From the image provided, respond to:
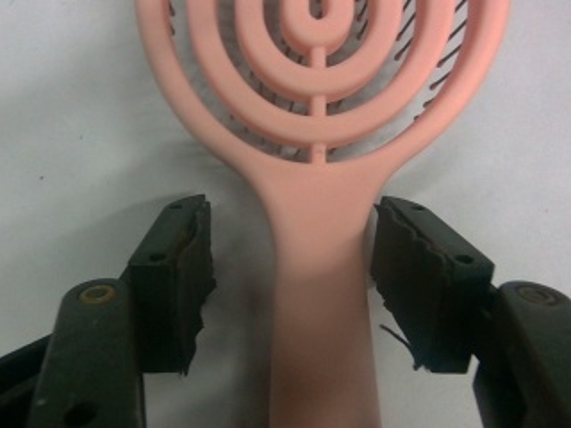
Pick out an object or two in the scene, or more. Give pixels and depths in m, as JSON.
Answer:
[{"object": "hairbrush", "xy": [320, 222], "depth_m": 0.085}]

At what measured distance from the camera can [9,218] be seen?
0.103 meters

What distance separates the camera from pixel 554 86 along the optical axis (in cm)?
11.5

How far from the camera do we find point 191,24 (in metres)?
0.076

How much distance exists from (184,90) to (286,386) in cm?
6.5

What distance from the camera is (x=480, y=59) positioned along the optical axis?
78 millimetres

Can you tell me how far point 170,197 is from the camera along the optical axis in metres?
0.106

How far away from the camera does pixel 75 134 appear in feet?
0.344

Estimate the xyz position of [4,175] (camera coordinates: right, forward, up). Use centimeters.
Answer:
(-7.9, 10.3, 1.1)

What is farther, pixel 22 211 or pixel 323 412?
pixel 22 211

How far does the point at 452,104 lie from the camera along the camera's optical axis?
8.1 cm

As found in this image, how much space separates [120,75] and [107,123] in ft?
0.046

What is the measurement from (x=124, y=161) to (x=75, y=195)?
1.7 cm

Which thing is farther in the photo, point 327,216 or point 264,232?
point 264,232

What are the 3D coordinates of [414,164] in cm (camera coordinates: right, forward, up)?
(3.6, 11.1, 1.4)

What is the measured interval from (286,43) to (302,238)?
44mm

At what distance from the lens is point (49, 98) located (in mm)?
105
